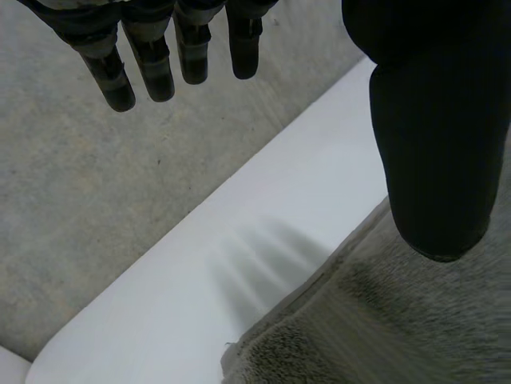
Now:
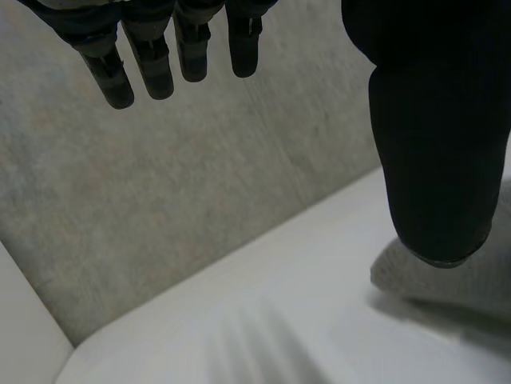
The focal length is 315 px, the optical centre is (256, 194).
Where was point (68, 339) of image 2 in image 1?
[19, 356]
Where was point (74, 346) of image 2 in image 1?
[30, 360]
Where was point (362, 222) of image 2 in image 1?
[361, 133]
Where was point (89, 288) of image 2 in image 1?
[25, 288]
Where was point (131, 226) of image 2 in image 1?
[58, 198]
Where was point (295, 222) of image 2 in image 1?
[270, 149]
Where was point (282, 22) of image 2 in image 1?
out of view
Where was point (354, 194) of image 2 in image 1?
[337, 100]
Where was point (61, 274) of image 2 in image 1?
out of view
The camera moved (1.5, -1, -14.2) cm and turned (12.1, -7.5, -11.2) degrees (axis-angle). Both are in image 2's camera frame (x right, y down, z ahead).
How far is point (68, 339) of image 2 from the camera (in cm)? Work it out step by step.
In image 1: (19, 356)
Lens distortion: small
With the camera's turn undone = (19, 356) rotated by (-12.1, 7.5, 11.2) degrees = (22, 380)
Parallax in x = 22 − 68 = -46 px
Pixels from centre = 22 − 256 = -234 px
Depth = (focal length × move right − pixels from centre × move ahead) ÷ parallax = (315 × 1.5 − (-234) × (-14.2)) ÷ (-46) = (472.5 − 3322.8) ÷ (-46) = -2850.3 ÷ (-46) = 62.0 cm
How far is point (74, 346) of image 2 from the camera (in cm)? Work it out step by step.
In image 1: (30, 360)
Lens distortion: small
With the camera's turn undone = (30, 360) rotated by (-12.1, 7.5, 11.2) degrees = (30, 387)
Parallax in x = 30 − 74 = -44 px
Pixels from centre = 30 − 256 = -226 px
Depth = (focal length × move right − pixels from centre × move ahead) ÷ parallax = (315 × 1.5 − (-226) × (-14.2)) ÷ (-44) = (472.5 − 3209.2) ÷ (-44) = -2736.7 ÷ (-44) = 62.2 cm
